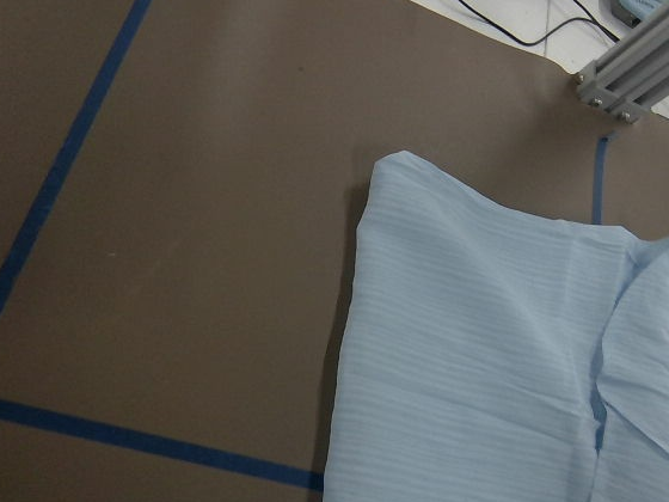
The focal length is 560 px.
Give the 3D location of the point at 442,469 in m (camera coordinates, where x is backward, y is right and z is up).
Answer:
(-0.349, 0.069, -0.139)

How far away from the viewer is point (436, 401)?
364 mm

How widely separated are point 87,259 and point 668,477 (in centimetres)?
41.9

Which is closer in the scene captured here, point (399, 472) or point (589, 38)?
point (399, 472)

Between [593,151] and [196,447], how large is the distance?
1.351ft

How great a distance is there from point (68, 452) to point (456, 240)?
27.4 centimetres

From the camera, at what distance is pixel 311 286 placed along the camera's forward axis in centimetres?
36.3

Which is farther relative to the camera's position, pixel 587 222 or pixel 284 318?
pixel 587 222

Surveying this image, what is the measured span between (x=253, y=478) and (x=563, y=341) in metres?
0.251

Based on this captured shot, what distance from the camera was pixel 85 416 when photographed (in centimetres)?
29.5

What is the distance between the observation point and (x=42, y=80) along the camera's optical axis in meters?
0.348

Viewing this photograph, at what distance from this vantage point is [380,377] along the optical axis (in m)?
0.353

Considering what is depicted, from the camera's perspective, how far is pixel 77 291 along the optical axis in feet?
1.033

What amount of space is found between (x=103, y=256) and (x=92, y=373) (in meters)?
0.067

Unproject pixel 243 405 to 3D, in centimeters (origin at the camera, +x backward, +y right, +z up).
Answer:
(-32.3, -5.3, -9.0)

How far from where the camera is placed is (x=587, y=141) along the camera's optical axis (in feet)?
1.628

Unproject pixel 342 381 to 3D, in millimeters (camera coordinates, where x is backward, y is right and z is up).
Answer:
(-344, 5, -81)

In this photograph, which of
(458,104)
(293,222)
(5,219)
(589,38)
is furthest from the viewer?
(589,38)

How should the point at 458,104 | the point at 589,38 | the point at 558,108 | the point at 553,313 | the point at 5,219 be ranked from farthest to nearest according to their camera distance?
the point at 589,38
the point at 558,108
the point at 458,104
the point at 553,313
the point at 5,219

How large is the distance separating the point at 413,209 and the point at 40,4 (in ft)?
0.920

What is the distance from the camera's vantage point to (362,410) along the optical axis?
1.119 feet

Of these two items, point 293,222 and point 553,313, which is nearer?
point 293,222

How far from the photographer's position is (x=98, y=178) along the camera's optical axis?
1.119ft
